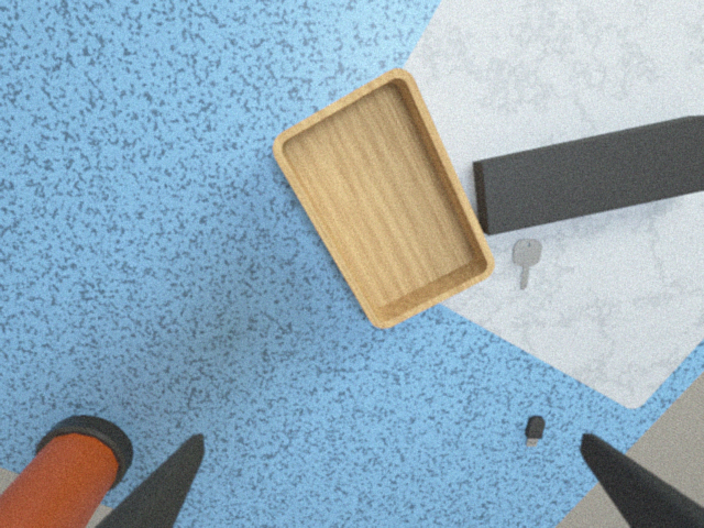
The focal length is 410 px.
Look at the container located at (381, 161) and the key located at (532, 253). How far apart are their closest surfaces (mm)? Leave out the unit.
33
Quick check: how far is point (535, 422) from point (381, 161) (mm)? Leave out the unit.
332
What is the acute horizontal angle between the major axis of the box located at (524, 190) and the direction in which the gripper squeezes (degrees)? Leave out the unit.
11
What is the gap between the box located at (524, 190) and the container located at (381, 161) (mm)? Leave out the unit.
7
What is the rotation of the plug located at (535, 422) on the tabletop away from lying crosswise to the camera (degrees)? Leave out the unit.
85
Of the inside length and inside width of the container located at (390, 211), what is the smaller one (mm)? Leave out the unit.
108
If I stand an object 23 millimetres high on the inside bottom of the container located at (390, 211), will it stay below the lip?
Yep.
